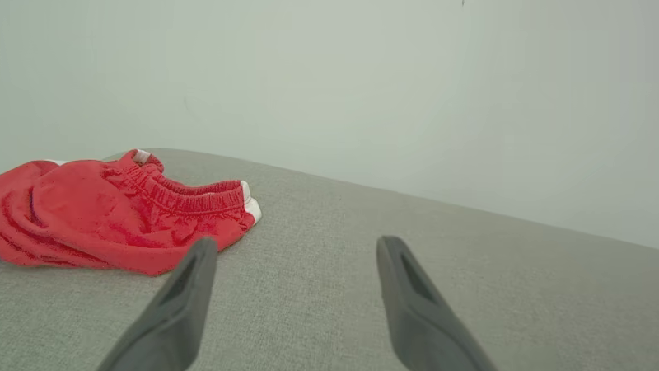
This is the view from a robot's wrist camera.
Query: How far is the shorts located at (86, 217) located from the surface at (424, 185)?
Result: 54.0 cm
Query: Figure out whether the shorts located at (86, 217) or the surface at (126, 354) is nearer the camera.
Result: The surface at (126, 354) is the nearer one.
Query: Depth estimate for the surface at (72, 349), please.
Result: The surface at (72, 349) sits about 21.2 cm away.
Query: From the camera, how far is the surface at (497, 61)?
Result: It's roughly 63.7 cm from the lens.
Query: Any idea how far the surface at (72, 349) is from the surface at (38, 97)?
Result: Best guess: 68.7 cm.
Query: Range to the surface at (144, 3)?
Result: Somewhere near 65.2 cm.
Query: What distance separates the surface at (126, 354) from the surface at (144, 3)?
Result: The distance is about 72.0 cm.
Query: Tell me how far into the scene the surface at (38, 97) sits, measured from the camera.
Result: It's 71.3 cm away.
